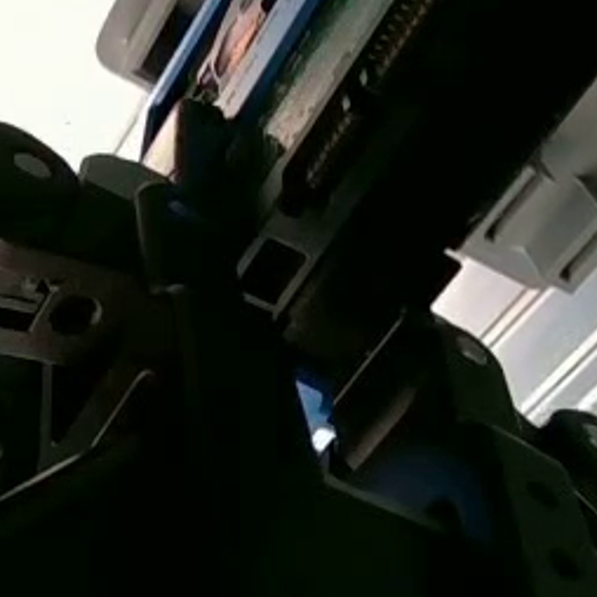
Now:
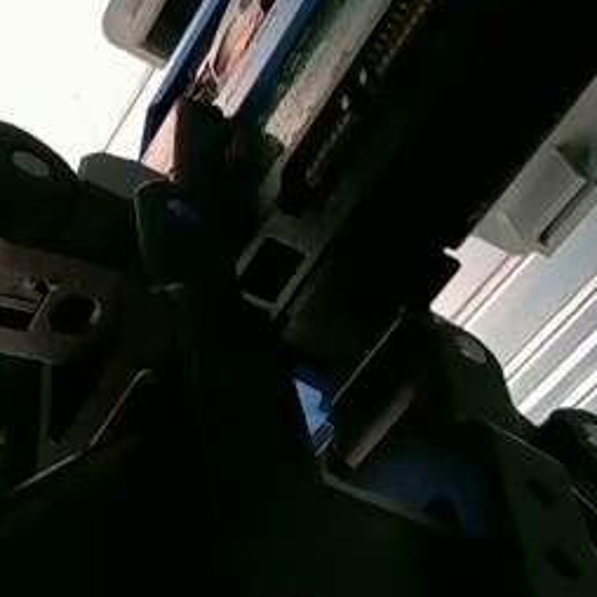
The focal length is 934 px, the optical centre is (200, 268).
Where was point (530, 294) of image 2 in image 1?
[550, 329]
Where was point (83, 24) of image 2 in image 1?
[77, 49]
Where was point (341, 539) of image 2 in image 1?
on the gripper
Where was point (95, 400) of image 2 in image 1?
on the gripper
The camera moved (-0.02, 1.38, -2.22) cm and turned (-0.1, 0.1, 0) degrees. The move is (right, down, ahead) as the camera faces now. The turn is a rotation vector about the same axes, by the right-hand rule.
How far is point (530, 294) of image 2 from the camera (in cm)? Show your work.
In image 1: (550, 329)
Lens distortion: small
Corrected for the turn = (550, 329) rotated by (0.1, -0.1, 0) degrees = (548, 327)
Shift in y = 327 - 294 = 33 px
Pixels from centre = 327 - 268 = 59 px
Depth = (focal length × move down - pixels from centre × move ahead) / shift = (934 × 1.38 - 59 × (-2.22)) / 33 = (1288.92 - (-130.98)) / 33 = 1419.9 / 33 = 43.0 cm
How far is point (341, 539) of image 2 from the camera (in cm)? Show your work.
In image 1: it moves with the camera, so can't triangulate
Depth by eye ≈ 7.9 cm
